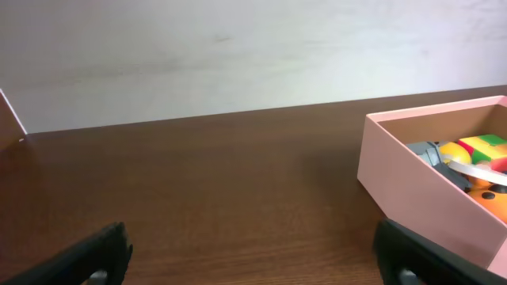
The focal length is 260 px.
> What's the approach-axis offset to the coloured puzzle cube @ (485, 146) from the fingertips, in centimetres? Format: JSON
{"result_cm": 21.9}
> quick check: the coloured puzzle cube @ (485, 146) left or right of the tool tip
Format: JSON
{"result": "right"}
